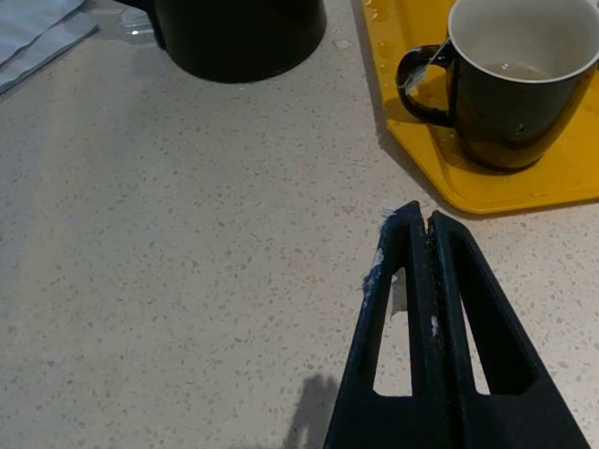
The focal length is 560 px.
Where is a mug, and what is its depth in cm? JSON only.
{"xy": [520, 52], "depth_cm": 37.5}
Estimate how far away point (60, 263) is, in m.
0.36
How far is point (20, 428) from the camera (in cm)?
30.6
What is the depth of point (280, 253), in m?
0.36
